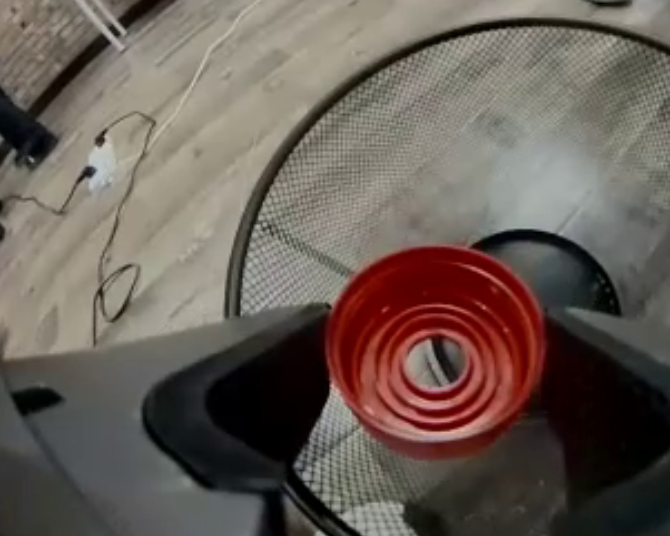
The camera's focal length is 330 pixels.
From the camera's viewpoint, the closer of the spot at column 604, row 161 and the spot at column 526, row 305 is the spot at column 526, row 305.
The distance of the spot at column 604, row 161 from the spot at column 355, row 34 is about 59.2 centimetres.
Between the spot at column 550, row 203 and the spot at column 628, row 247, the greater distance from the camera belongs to the spot at column 550, row 203.
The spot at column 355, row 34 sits 62.7 centimetres from the camera.
